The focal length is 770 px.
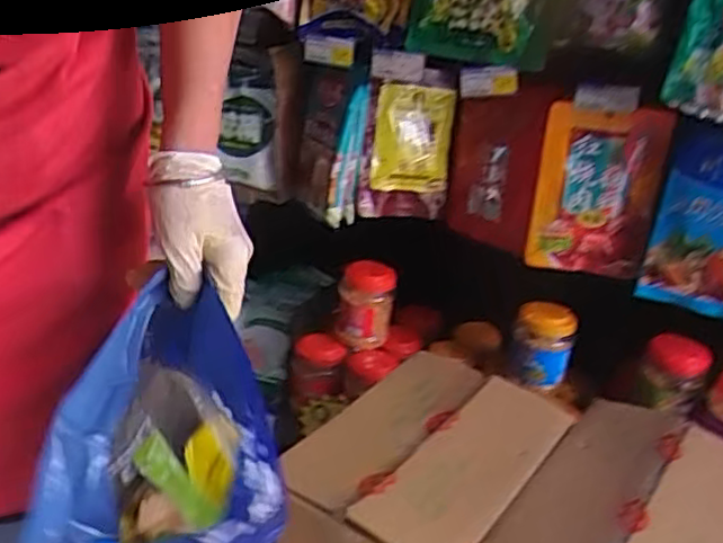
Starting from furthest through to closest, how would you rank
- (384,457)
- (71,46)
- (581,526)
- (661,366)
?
(661,366), (384,457), (581,526), (71,46)

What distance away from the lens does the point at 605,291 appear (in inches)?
50.55

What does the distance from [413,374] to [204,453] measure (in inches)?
18.76

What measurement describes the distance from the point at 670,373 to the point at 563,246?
25.4 cm

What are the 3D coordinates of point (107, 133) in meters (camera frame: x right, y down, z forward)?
(-0.183, -0.100, 0.554)

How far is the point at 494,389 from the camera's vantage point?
1155 millimetres

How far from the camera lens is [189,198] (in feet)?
1.651

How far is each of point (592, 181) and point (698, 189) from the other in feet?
0.463

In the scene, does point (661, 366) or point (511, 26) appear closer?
point (511, 26)

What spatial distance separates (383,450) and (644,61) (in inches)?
22.58

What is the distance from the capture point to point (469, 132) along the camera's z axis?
1.222 meters

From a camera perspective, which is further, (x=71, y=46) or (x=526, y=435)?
(x=526, y=435)

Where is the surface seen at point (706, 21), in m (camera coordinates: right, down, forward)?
(0.403, -0.291, 0.896)

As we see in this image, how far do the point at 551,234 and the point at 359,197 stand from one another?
30.2 cm

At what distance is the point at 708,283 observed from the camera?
3.427ft

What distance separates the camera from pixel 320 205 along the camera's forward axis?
121.3cm

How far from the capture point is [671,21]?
0.914 m

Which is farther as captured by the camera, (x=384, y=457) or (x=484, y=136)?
(x=484, y=136)

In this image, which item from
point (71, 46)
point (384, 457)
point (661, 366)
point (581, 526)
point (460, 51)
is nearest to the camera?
point (71, 46)

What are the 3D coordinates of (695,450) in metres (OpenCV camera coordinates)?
(0.431, 0.230, 0.990)

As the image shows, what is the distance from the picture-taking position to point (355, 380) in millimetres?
1295

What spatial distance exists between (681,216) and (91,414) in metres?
0.857

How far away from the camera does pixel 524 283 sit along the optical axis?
1.406 metres
